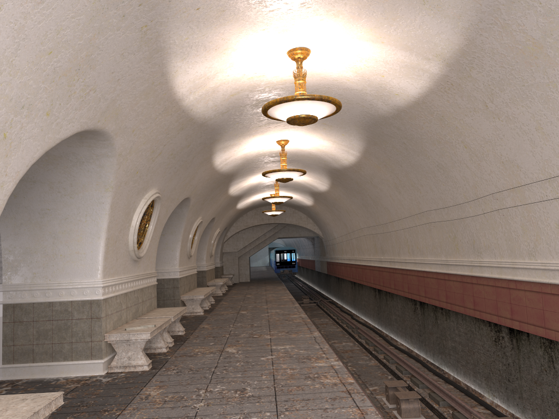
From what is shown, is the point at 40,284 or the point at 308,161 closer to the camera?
the point at 40,284

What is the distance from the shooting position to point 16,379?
6.26 metres

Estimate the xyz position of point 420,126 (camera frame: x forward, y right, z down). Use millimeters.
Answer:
(7400, 2149, -1264)

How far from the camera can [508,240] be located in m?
6.69

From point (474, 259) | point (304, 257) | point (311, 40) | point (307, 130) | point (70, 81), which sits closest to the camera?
point (70, 81)

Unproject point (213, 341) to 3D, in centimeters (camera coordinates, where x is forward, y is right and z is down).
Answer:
(840, -114, 230)

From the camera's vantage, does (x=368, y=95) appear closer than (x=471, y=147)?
No

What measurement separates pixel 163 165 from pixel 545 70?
547 centimetres

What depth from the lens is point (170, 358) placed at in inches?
283

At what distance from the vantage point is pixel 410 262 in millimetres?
11177

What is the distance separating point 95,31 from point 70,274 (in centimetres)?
371

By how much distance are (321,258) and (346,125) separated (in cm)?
1939

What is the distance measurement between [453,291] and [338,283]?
14116 mm

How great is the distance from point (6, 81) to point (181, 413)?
127 inches

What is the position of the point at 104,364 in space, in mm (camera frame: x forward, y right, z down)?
(6406, -2315, 2048)

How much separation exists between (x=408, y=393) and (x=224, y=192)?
8810 millimetres

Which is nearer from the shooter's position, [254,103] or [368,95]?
[368,95]

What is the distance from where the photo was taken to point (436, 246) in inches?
373

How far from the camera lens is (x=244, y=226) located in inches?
988

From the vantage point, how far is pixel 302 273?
4370 centimetres

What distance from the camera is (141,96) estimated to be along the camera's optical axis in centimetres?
533

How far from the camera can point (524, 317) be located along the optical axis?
6.41 m

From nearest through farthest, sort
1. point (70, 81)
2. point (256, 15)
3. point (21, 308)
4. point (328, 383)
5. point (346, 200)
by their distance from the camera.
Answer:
point (70, 81) → point (256, 15) → point (328, 383) → point (21, 308) → point (346, 200)
